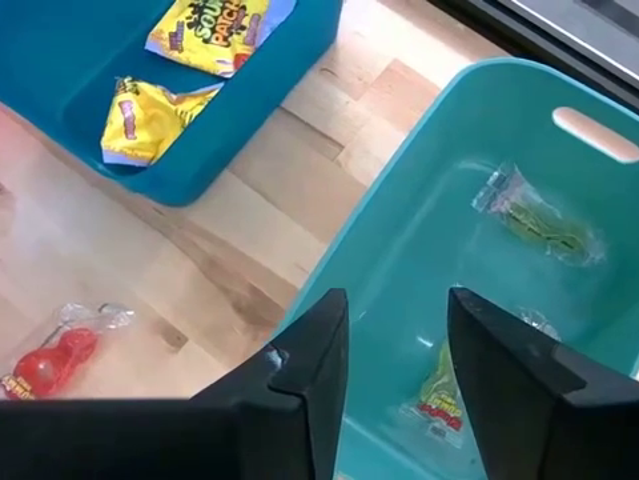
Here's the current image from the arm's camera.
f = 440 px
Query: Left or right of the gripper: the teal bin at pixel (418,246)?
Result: Right.
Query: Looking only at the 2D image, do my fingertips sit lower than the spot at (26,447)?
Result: No.
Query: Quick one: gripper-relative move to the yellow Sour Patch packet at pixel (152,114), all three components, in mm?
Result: Left: 137 millimetres, up: 35 millimetres, forward: 166 millimetres.
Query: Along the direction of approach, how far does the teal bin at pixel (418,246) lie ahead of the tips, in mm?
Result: About 140 millimetres.
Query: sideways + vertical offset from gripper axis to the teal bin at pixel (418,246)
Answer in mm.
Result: Right: 18 millimetres, down: 38 millimetres.
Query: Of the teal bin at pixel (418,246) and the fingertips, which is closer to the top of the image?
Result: The teal bin at pixel (418,246).
